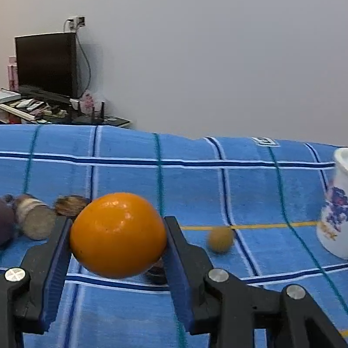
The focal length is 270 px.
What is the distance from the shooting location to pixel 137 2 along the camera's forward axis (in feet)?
4.229

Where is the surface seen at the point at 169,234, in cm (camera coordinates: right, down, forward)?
(-0.1, 2.4, 10.3)

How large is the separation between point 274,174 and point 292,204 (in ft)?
0.156

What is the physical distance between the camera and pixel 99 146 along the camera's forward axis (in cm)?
31.8

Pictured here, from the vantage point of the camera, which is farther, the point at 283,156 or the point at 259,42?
the point at 259,42

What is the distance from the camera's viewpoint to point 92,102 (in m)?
1.593

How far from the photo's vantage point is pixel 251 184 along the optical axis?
0.325 meters

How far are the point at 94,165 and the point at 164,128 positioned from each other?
1.234 meters

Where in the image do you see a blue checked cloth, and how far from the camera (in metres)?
[296, 325], 0.060 metres

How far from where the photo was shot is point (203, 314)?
0.224 ft

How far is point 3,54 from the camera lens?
2173 millimetres

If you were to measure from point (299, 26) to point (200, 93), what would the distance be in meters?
0.609

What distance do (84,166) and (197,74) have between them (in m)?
1.131

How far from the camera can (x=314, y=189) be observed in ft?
1.101

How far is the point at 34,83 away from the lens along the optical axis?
180.7 centimetres

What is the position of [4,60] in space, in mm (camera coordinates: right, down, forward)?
(-1712, -1183, 2200)

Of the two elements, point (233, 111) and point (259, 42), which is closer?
point (259, 42)
